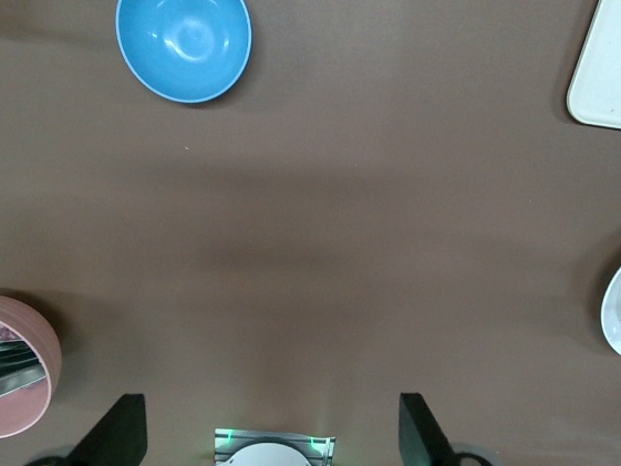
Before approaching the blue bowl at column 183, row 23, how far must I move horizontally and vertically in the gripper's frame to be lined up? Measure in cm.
Shift 11.8 cm to the left and 26.8 cm up.
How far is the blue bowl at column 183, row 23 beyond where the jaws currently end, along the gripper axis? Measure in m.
The blue bowl at column 183, row 23: 0.319 m.
